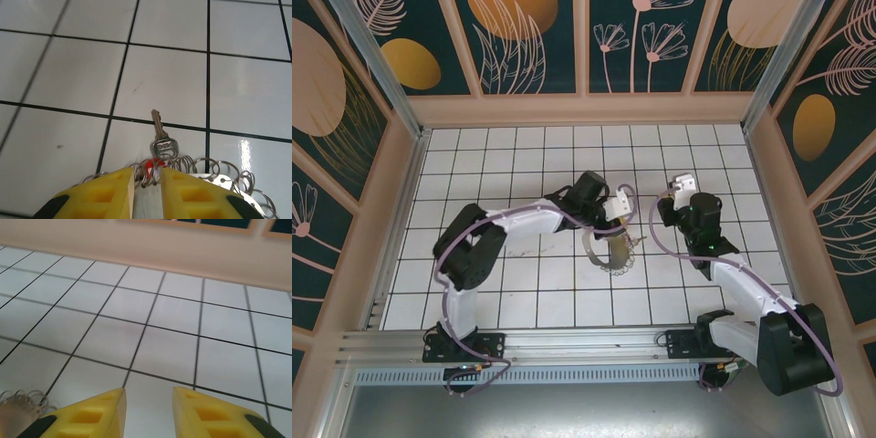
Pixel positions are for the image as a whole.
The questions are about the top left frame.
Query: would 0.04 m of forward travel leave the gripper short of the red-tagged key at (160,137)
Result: Yes.
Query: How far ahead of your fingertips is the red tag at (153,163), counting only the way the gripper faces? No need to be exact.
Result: 2 in.
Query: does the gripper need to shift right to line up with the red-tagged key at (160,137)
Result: Yes.
